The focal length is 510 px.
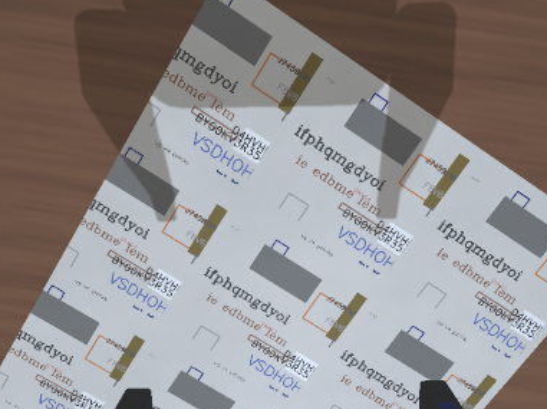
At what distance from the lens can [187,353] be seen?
0.794 ft

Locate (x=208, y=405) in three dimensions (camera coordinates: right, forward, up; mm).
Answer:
(-32, 247, -100)

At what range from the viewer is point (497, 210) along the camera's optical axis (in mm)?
224

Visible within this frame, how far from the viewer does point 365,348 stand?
23.9 centimetres

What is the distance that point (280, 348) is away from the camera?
0.787 ft

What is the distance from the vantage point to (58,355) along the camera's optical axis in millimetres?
244

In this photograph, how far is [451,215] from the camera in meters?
0.23

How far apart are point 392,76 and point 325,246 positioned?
78 mm

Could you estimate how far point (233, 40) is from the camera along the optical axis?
214 millimetres

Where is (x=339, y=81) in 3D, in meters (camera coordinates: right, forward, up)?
(0.028, 0.216, 0.051)

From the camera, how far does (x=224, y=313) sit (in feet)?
0.78

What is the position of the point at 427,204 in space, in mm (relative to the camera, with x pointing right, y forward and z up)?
(68, 224, 0)

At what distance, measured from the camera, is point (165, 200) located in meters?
0.23
